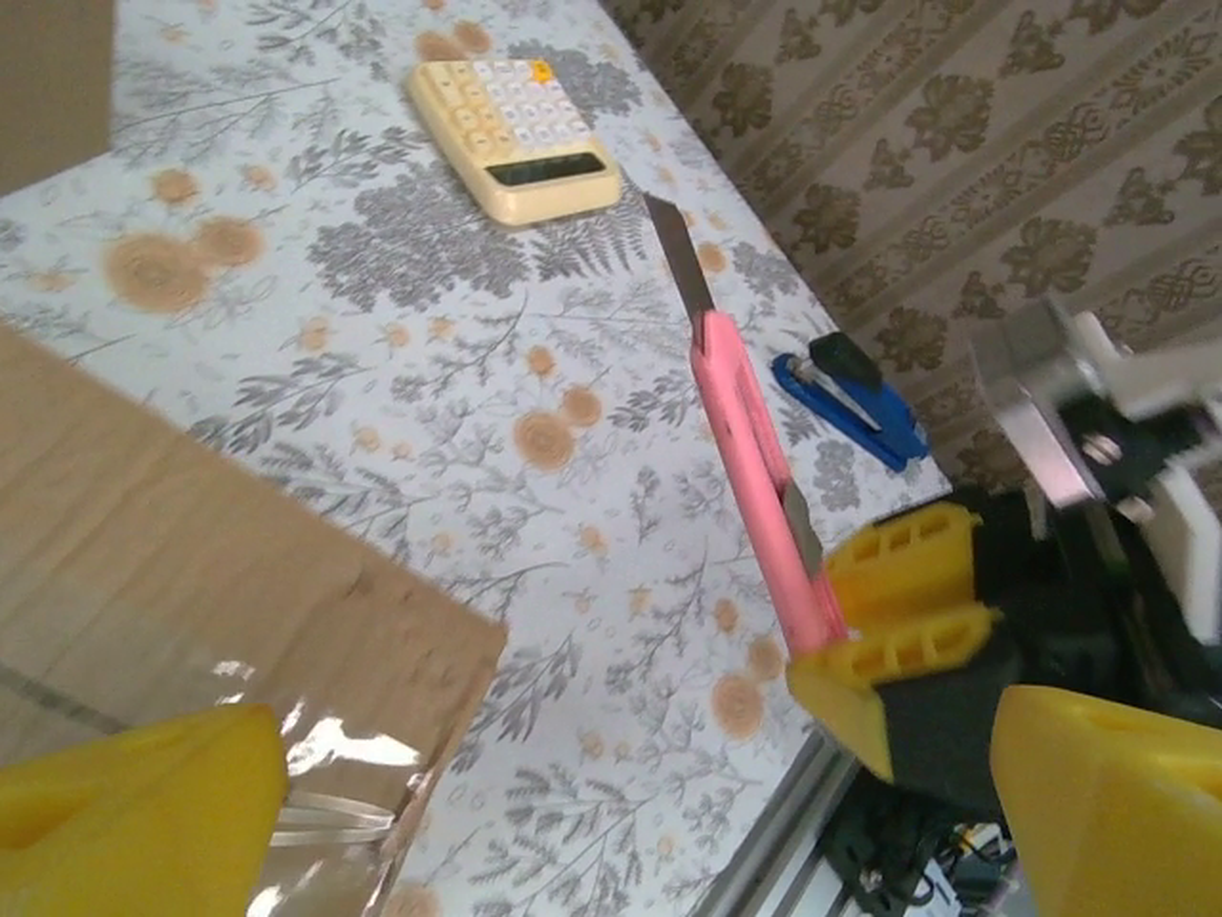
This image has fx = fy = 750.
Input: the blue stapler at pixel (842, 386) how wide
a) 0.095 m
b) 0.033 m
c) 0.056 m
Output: c
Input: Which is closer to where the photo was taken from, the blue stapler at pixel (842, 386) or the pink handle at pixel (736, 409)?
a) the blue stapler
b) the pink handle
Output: b
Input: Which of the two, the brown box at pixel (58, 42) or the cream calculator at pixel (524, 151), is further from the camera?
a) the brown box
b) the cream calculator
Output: b
